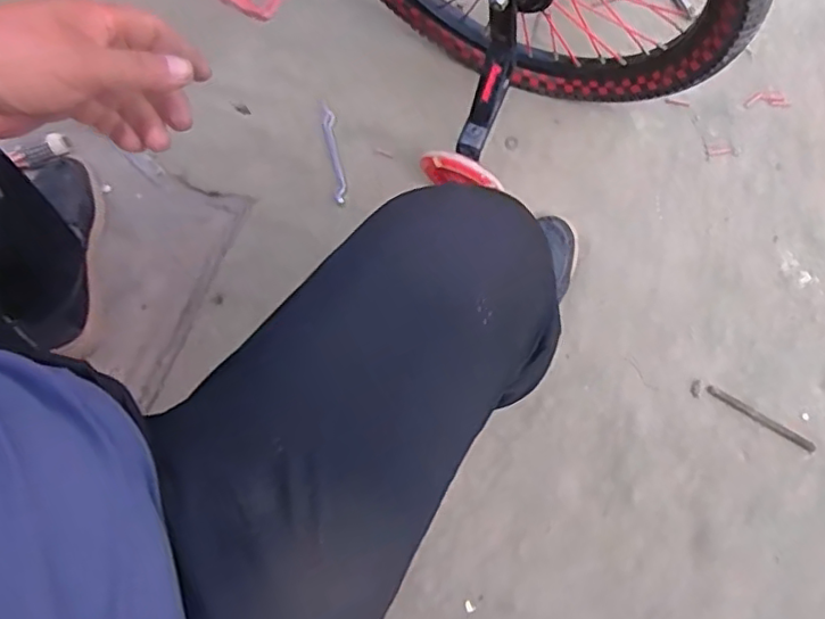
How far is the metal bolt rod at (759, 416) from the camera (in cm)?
81.4
